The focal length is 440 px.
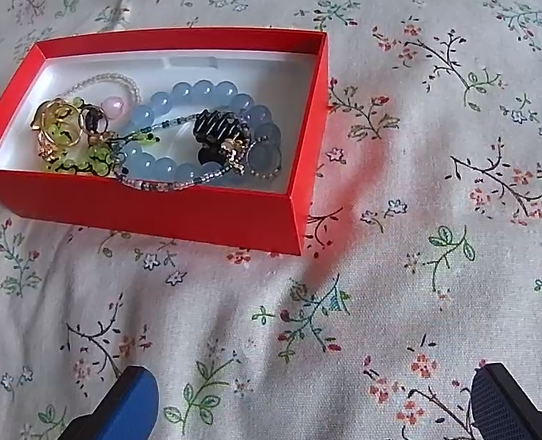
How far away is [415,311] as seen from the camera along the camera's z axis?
0.179 meters

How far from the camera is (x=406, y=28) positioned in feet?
0.827

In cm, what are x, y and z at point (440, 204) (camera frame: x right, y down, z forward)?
(8.1, -0.8, 20.2)

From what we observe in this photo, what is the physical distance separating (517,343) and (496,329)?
0.46 inches

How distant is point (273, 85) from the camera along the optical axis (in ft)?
0.676

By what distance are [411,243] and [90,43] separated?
206mm

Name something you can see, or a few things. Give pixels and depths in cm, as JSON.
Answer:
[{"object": "floral bedspread", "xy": [528, 107], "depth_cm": 22.1}]

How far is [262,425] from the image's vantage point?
0.559 feet

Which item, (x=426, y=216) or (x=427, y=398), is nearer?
(x=427, y=398)

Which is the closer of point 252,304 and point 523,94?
point 252,304

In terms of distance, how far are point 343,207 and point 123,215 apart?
10.7 centimetres

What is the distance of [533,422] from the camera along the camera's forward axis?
0.072m

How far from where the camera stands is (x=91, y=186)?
0.183m

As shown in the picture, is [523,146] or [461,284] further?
[523,146]

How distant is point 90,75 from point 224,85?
0.089 m

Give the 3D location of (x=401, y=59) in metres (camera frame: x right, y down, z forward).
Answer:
(0.077, -0.098, 0.245)

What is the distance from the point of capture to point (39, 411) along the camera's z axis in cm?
18.8

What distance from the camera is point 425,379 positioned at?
164 millimetres
